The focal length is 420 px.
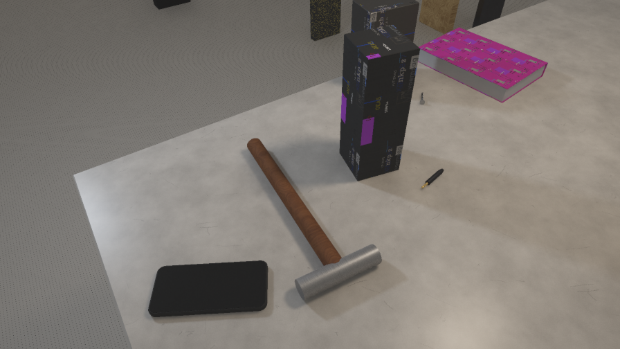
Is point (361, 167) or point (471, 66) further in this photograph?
point (471, 66)

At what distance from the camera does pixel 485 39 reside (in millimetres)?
912

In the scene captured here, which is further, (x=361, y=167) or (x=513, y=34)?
(x=513, y=34)

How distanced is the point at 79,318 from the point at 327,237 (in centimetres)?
129.3

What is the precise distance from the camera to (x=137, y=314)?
0.501 m

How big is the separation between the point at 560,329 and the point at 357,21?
1.886 feet

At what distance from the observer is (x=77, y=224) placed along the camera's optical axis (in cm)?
178.1

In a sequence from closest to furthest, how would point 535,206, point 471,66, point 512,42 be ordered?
point 535,206, point 471,66, point 512,42

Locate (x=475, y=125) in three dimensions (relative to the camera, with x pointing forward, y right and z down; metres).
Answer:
(0.748, 0.294, -0.087)

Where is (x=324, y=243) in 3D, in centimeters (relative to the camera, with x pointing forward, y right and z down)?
(53.9, 1.8, 8.8)

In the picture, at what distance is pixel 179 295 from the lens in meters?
0.509

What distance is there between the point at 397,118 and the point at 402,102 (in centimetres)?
2.6

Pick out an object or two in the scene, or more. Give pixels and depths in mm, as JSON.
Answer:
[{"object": "box", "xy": [376, 99], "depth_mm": 554}, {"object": "phone", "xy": [210, 289], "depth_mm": 514}, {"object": "hammer", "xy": [313, 233], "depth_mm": 551}, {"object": "book", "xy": [481, 64], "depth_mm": 840}]

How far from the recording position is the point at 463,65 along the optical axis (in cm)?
83.7

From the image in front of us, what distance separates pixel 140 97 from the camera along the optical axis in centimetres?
246.2

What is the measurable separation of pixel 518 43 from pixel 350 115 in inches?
23.18

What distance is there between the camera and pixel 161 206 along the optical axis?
2.046 feet

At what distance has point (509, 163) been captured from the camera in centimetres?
67.7
